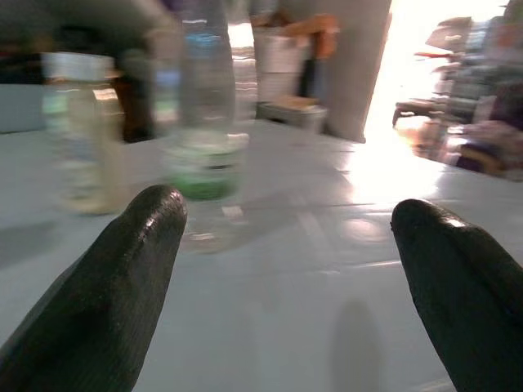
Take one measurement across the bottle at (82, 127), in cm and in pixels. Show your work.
Actual span ≈ 13.2 cm
Endpoints: (82, 54), (84, 212)
Span in the image = √((84 - 82)² + (212 - 54)²) = 158 px
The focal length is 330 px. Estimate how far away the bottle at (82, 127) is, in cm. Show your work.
Depth = focal length × actual span / span in the image = 330 × 13.2 / 158 = 27.6 cm
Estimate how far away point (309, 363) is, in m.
0.175
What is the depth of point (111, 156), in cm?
29.0
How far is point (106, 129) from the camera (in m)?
0.279
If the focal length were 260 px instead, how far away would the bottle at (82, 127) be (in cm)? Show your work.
Depth = focal length × actual span / span in the image = 260 × 13.2 / 158 = 21.7 cm
